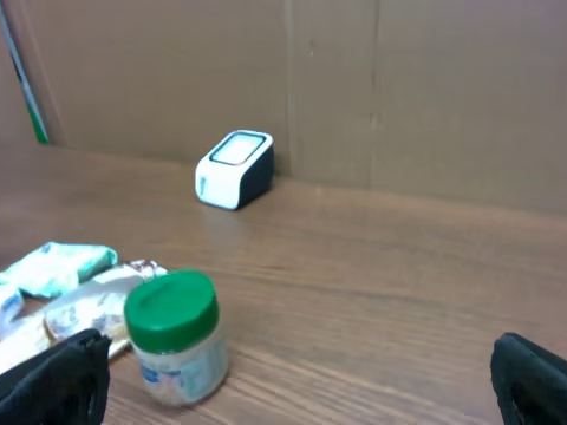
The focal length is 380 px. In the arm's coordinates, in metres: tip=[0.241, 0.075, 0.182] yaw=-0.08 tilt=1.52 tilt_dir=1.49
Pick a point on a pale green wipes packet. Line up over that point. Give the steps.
Pale green wipes packet: at (62, 265)
Spot straight below the gripper: below the picture
Offset right in the picture ≈ -0.278 m
Offset up in the picture ≈ 0.277 m
Picture right, in the arm's axes = (cos(yaw), sin(yaw)) = (cos(-0.08), sin(-0.08)) = (0.997, -0.080)
Picture up, in the arm's axes = (-sin(yaw), cos(yaw)) = (0.080, 0.997)
Move = offset right · picture right + offset up · picture up = -0.278 · (0.997, -0.080) + 0.277 · (0.080, 0.997) = (-0.255, 0.298) m
New position = tip + move = (0.241, 0.075) + (-0.255, 0.298) = (-0.014, 0.373) m
Distance to move = √((-0.255)² + 0.298²) = 0.392 m
Lined up before the move (within 0.02 m)? 0.392 ≥ 0.02, so no
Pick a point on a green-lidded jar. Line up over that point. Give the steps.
Green-lidded jar: at (173, 314)
Spot straight below the gripper: below the picture
Offset right in the picture ≈ -0.097 m
Offset up in the picture ≈ 0.134 m
Picture right, in the arm's axes = (cos(yaw), sin(yaw)) = (cos(-0.08), sin(-0.08)) = (0.997, -0.080)
Picture up, in the arm's axes = (-sin(yaw), cos(yaw)) = (0.080, 0.997)
Move = offset right · picture right + offset up · picture up = -0.097 · (0.997, -0.080) + 0.134 · (0.080, 0.997) = (-0.086, 0.141) m
New position = tip + move = (0.241, 0.075) + (-0.086, 0.141) = (0.155, 0.216) m
Distance to move = √((-0.086)² + 0.141²) = 0.165 m
Lined up before the move (within 0.02 m)? 0.165 ≥ 0.02, so no
